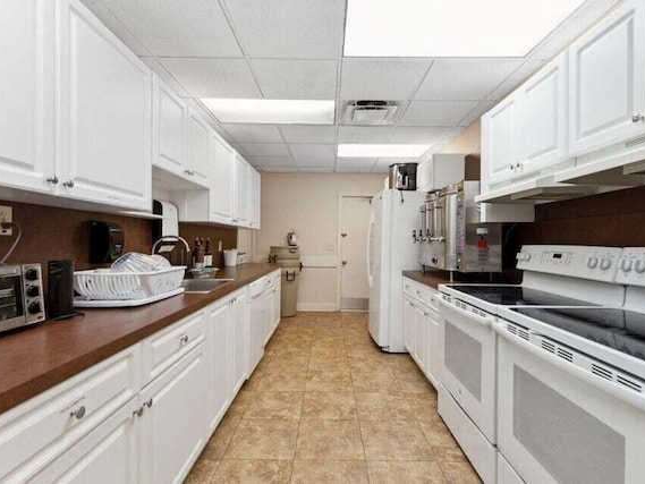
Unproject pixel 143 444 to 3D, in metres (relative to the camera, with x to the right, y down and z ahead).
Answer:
(-0.62, 0.71, 1.20)

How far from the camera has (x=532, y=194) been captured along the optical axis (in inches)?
72.6

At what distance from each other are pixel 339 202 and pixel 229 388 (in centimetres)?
394

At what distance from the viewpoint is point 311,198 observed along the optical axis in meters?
5.74

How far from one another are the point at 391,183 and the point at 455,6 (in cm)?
214

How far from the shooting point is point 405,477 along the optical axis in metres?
1.70

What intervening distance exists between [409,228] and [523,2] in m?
2.06

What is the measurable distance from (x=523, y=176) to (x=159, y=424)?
6.97ft

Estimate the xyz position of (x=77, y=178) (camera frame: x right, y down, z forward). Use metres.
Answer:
(-0.93, -0.24, 1.32)

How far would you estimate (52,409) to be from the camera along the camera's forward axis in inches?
32.1

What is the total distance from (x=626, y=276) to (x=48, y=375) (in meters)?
1.98

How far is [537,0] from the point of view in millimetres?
1777

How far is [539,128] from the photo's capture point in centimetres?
174

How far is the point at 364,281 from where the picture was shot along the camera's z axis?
578 centimetres

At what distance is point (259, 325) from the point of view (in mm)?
3168

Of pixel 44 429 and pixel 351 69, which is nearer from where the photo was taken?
pixel 44 429

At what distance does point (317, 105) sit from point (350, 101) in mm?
428

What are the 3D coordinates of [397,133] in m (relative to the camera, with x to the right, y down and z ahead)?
(0.82, -1.19, 3.68)

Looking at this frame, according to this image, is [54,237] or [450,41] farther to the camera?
[450,41]

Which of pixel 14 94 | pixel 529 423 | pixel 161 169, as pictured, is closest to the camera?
pixel 14 94

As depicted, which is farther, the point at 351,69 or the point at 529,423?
the point at 351,69

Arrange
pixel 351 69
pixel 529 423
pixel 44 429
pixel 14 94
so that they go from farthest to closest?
1. pixel 351 69
2. pixel 529 423
3. pixel 14 94
4. pixel 44 429

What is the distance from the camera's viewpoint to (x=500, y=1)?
1799 millimetres
